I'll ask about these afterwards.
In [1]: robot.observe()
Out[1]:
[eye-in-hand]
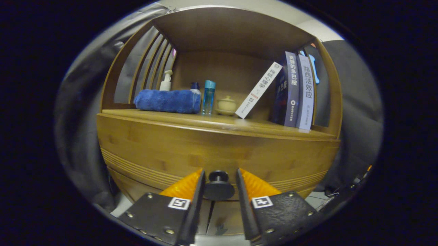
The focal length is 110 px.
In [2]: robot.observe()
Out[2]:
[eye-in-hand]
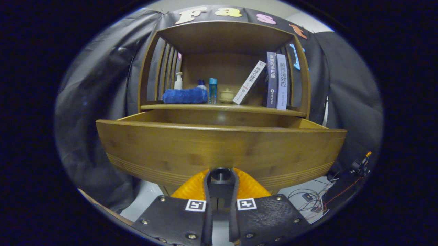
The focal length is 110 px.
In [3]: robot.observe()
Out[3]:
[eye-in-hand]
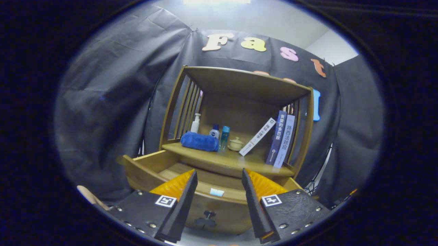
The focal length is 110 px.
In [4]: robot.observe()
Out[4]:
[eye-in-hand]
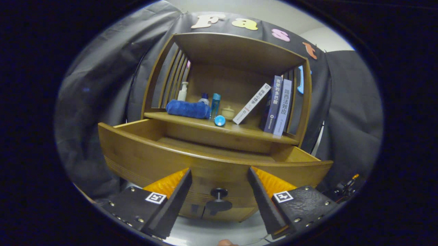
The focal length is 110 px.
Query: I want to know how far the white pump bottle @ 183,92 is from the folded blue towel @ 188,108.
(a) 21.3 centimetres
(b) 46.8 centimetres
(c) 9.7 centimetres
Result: a
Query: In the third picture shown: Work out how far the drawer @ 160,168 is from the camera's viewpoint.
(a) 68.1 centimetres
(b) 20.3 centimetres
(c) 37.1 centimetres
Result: c
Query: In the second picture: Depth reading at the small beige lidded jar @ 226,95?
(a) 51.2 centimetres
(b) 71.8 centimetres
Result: a
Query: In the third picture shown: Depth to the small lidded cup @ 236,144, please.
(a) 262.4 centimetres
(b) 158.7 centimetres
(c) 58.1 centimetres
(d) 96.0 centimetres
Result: c
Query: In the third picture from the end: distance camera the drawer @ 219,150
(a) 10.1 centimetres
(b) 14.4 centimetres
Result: b
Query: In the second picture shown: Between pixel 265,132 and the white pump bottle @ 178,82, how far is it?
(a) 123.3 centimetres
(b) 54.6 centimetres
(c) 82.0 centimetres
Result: b
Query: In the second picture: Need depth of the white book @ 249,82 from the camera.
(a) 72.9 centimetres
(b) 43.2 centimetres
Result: b
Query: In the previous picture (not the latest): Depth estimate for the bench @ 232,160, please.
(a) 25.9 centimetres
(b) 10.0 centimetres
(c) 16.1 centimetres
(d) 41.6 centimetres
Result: d
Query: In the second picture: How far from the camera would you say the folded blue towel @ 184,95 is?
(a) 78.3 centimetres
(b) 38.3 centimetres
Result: b
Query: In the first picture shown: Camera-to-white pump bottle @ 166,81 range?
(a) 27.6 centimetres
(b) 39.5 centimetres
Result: b
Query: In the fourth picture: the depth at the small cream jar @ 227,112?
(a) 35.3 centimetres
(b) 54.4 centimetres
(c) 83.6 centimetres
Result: b
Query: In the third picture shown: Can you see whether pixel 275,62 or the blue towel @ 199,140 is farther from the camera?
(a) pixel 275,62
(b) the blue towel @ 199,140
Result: a
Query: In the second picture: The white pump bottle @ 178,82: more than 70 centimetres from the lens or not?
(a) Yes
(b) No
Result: b
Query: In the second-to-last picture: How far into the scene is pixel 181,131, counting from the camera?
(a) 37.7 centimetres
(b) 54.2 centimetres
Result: b
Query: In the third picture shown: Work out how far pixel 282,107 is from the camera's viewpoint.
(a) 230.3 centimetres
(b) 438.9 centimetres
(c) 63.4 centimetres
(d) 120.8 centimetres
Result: c
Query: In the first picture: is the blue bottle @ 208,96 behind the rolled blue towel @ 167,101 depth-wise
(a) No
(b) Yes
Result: b
